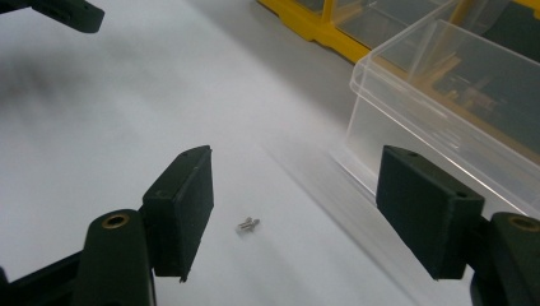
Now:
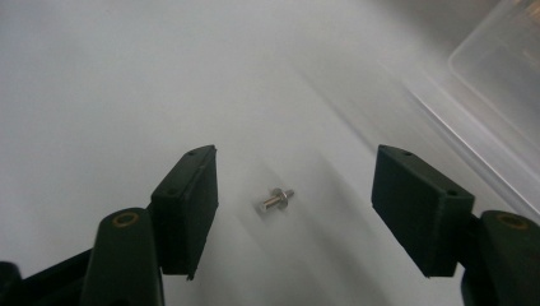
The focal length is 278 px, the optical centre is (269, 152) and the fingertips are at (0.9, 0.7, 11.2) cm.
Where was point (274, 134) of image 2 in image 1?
[247, 186]
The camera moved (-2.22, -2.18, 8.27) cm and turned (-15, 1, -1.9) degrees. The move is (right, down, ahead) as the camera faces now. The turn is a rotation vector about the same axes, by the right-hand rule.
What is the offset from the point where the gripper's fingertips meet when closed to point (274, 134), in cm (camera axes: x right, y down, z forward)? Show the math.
In image 1: (247, 186)
Lens distortion: small
Corrected for the turn = (247, 186) rotated by (15, -1, 1.9) degrees = (242, 112)
Parallax in x = 242 - 274 = -32 px
Pixels from centre = 242 - 269 = -27 px
Depth = (focal length * move right - pixels from centre * move ahead) / parallax = (278 * (-2.22) - (-27) * 8.27) / (-32) = (-617.16 - (-223.29)) / (-32) = -393.87 / (-32) = 12.3 cm
Right of the camera = (x - centre x) * depth / focal length = (274 - 269) * 12.3 / 278 = 0.2 cm
Down from the camera = (y - centre y) * depth / focal length = (134 - 152) * 12.3 / 278 = -0.8 cm
Offset = (right, down, depth) - fingertips = (0.2, -0.8, 12.3) - (0.9, 0.7, 11.2) = (-0.7, -1.5, 1.1) cm
Between the fingers? maybe
